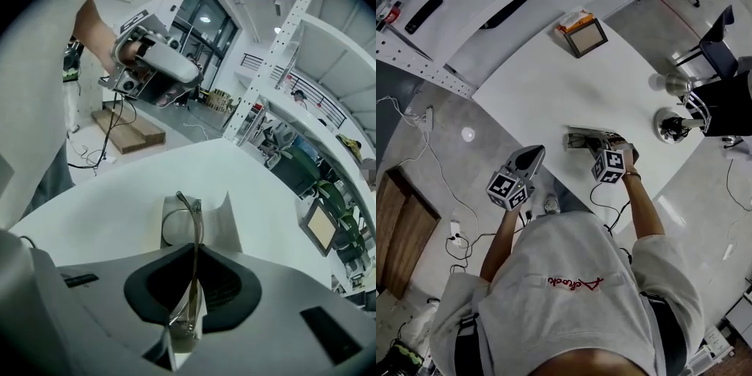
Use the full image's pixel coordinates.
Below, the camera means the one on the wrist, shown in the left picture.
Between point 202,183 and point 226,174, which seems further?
point 226,174

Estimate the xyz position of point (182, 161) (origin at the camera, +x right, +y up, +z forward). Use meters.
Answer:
(-0.012, 0.059, 0.239)

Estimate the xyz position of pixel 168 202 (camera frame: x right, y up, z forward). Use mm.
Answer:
(-30, -23, 165)

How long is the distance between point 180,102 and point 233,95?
3.34 meters

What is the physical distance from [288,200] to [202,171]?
11.81 inches

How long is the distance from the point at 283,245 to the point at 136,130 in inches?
72.21

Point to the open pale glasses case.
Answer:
(221, 220)

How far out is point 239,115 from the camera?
0.38 m

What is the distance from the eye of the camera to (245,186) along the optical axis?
0.25 meters

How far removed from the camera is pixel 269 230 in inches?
7.16

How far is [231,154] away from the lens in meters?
0.34

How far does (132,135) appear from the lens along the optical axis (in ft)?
4.66

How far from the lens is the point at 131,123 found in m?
1.48

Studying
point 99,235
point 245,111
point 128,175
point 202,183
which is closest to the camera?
point 99,235

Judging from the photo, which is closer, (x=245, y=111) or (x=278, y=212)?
(x=278, y=212)

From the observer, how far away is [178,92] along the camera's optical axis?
0.15m

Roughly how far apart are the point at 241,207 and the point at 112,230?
0.21m

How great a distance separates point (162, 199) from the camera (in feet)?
0.55
